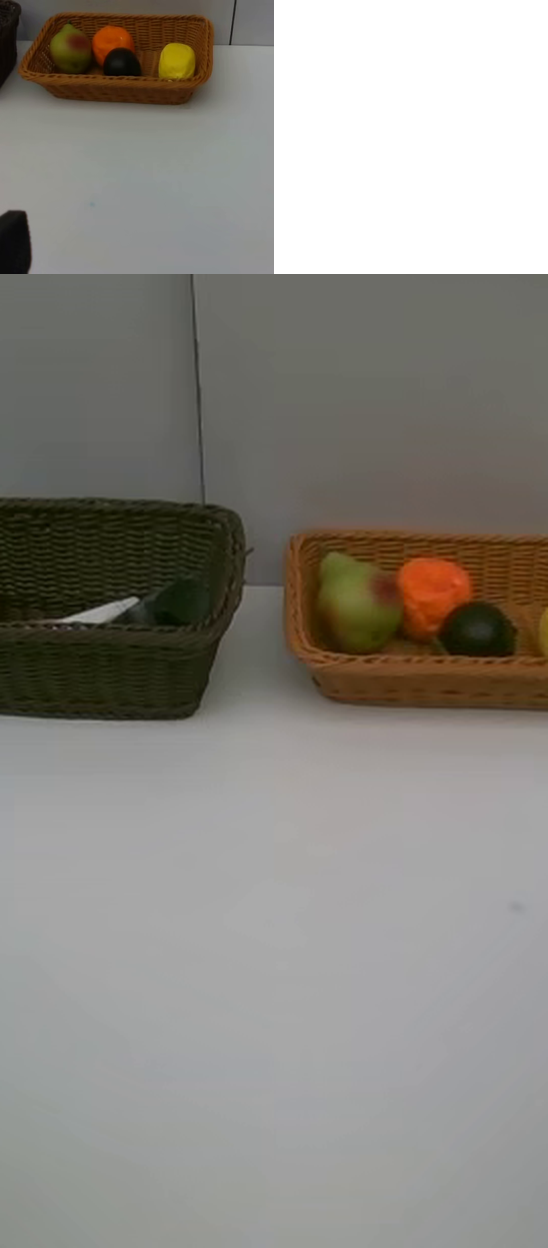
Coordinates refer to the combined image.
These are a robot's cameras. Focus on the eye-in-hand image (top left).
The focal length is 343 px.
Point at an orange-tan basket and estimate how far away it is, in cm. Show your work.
Position in the image: (117, 88)
Edge pixels: (23, 56), (213, 60)
Size in pixels = sqrt((213 - 23)^2 + (60 - 56)^2) = 190 px
Real size: about 29.3 cm
Depth = focal length * real size / size in pixels = 343 * 29.3 / 190 = 52.9 cm
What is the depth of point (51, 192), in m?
0.450
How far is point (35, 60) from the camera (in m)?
0.549
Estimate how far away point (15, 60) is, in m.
0.642
